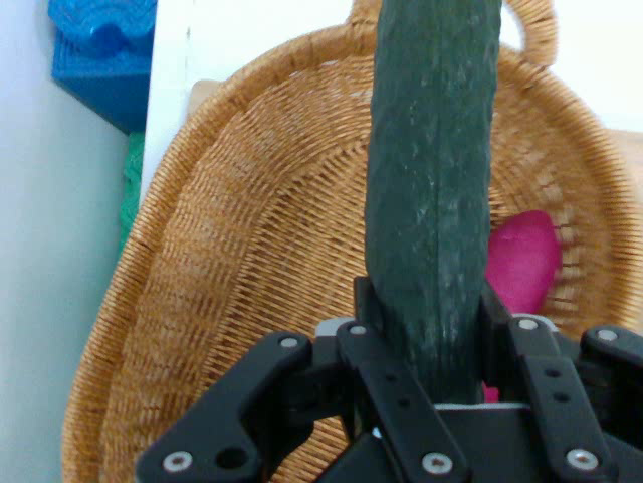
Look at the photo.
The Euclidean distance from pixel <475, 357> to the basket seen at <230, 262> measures twenty-four centimetres.
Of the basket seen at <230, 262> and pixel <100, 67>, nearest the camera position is the basket seen at <230, 262>.
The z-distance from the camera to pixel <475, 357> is sixteen centimetres.
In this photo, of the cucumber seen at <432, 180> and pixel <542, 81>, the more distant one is pixel <542, 81>.
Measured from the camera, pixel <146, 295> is thirty-five centimetres away.
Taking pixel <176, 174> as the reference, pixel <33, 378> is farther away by twenty centimetres.
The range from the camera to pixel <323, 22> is forty-three centimetres.
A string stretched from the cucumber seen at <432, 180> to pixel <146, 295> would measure twenty-three centimetres.
